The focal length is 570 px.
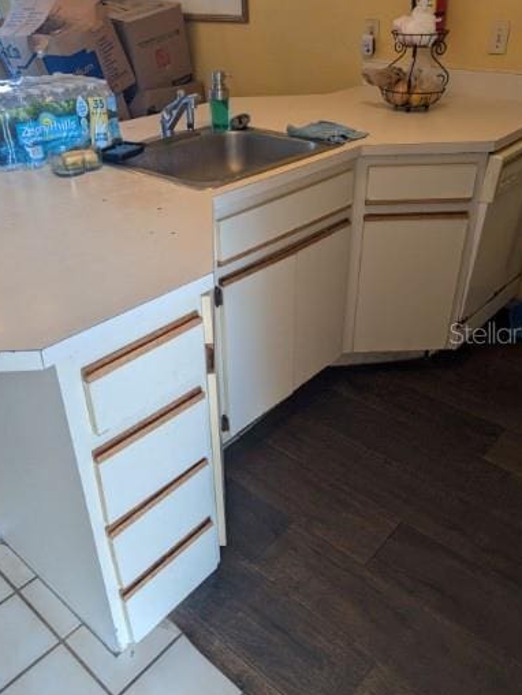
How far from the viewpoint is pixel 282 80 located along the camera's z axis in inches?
107

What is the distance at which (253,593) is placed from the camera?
4.56 ft

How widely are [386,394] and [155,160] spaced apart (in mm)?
1108

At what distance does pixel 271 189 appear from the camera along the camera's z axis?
1.44 metres

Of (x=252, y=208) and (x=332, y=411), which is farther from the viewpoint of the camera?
(x=332, y=411)

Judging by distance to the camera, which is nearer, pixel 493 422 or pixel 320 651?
pixel 320 651

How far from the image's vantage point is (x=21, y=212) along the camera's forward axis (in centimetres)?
117

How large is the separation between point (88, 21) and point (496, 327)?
2.23 meters

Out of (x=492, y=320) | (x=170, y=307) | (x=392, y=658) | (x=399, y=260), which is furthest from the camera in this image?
(x=492, y=320)

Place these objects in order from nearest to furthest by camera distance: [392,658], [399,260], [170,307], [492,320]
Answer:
[170,307]
[392,658]
[399,260]
[492,320]

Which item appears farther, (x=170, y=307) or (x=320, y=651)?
(x=320, y=651)

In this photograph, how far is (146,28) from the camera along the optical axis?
2.66 metres

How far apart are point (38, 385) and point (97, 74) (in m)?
2.15

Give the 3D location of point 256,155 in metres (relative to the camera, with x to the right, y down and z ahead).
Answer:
(-0.02, -0.62, 1.81)

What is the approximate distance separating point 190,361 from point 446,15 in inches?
73.8

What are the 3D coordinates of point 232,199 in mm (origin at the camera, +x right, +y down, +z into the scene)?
(-66, -351, 1336)

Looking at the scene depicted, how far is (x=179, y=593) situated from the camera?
128cm

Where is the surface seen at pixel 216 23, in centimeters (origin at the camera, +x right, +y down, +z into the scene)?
(-22, -161, 280)

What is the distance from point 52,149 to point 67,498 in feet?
2.86

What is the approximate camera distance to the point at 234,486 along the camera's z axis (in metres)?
1.68

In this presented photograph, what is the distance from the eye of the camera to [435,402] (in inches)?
78.4

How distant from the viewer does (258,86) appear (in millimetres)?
2820

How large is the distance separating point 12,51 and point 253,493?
226cm
